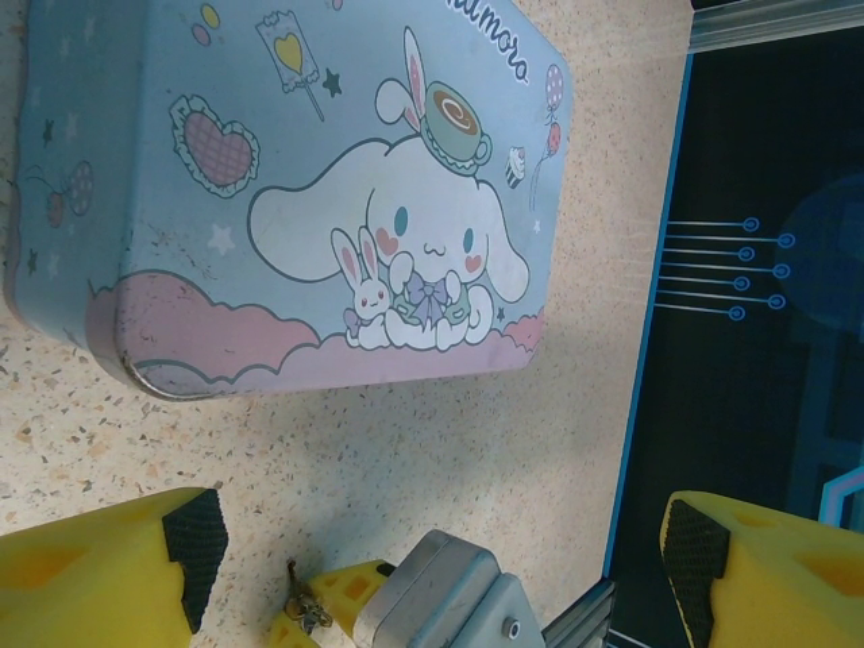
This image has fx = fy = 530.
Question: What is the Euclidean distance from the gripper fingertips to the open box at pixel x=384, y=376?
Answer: Can't see any open box

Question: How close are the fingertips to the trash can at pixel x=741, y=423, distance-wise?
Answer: No trash can in view

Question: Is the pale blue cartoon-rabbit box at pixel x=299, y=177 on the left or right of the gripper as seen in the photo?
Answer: Left

